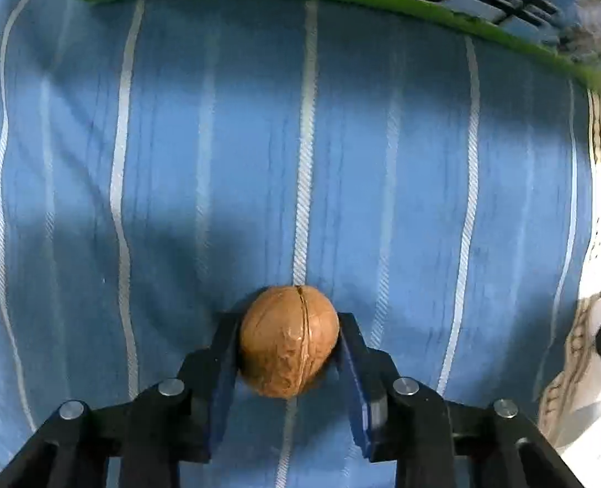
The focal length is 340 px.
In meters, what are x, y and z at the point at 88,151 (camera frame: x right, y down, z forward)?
(-0.070, -0.030, 0.092)

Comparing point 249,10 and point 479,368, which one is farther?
point 479,368

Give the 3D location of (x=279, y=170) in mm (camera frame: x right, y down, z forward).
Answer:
(-6, -22, 101)

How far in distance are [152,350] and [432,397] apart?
0.090m

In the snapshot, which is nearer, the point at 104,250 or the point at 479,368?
the point at 104,250

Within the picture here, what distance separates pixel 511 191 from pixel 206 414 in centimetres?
12.7

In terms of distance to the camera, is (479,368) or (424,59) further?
(479,368)

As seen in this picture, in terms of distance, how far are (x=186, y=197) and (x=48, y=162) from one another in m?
0.054

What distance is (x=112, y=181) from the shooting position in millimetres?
96

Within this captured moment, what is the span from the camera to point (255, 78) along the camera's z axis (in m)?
0.096

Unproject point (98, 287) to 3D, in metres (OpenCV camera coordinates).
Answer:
(-0.068, 0.015, 0.100)

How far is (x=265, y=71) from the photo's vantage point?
9.6 cm

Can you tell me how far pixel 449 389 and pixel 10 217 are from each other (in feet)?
0.617

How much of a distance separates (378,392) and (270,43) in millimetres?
106

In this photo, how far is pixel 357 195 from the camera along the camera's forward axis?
0.105 m

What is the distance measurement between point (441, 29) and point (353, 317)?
0.110 m

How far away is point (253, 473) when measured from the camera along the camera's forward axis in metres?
0.118

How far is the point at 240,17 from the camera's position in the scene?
0.091 metres

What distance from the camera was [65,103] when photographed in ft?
0.290

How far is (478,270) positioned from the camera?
11.5cm

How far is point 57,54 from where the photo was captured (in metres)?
0.084
